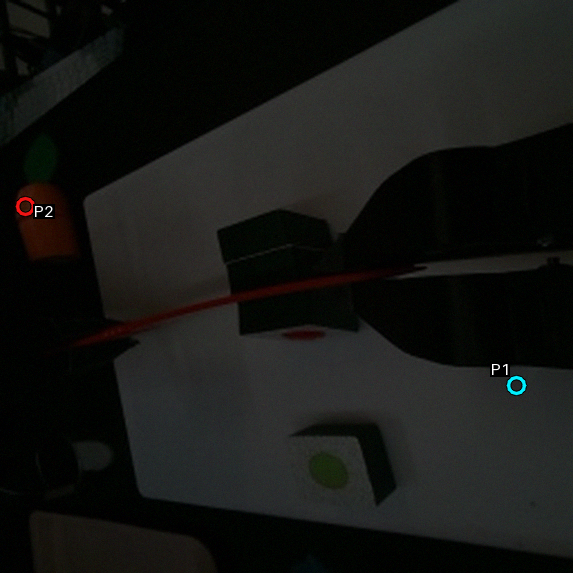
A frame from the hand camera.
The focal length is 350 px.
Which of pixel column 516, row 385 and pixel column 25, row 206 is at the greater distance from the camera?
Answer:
I think pixel column 25, row 206.
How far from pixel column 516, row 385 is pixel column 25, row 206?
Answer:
It's about 30.1 cm.
